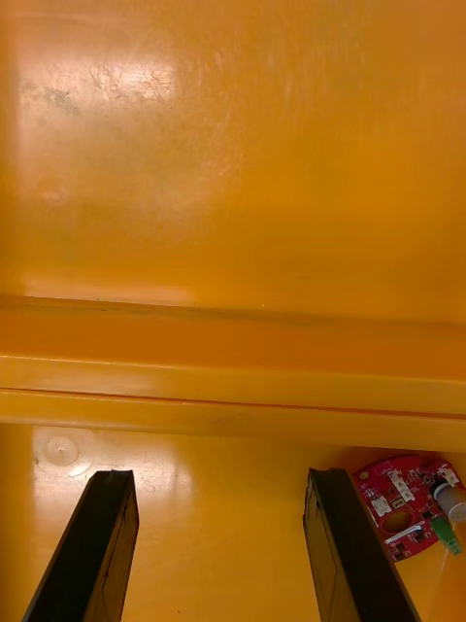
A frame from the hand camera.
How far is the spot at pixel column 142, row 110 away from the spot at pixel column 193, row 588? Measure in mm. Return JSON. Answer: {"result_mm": 299}
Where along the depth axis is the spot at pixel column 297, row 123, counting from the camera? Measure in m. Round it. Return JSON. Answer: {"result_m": 0.19}
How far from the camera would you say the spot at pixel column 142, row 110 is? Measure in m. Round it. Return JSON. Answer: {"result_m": 0.18}
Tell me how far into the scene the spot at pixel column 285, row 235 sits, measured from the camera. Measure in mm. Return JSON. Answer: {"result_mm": 199}
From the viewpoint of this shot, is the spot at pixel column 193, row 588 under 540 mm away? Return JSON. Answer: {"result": true}
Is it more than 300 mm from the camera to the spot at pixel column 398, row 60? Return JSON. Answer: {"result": false}
